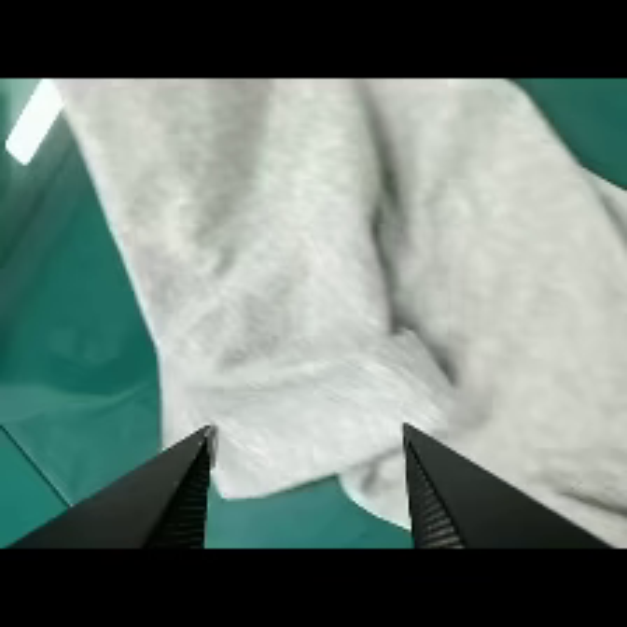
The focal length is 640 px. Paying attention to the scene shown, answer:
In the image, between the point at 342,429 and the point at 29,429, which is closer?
the point at 342,429

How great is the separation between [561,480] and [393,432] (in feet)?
0.25

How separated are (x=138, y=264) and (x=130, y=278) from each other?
2.7cm

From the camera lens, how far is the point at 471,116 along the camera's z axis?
30.6cm

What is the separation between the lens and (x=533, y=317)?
0.28 m

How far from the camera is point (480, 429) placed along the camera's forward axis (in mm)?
295

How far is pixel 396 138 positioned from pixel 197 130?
0.11 metres

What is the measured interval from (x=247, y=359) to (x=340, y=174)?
0.360 feet

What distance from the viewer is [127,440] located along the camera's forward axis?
15.92 inches

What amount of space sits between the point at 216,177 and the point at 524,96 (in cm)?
16.3

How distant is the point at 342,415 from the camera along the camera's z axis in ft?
1.04

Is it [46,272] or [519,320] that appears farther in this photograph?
[46,272]

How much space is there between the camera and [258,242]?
35.5 centimetres

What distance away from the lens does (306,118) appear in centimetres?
34.8

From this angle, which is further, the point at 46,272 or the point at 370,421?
the point at 46,272

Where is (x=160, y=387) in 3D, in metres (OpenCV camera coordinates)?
(-0.068, 0.024, 0.391)

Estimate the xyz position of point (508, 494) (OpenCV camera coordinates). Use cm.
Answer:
(4.6, 2.9, 12.6)

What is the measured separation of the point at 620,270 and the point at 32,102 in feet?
1.26

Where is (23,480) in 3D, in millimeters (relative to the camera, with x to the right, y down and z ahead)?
(-172, 91, 444)

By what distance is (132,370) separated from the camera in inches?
15.86

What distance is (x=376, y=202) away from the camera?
32.9cm
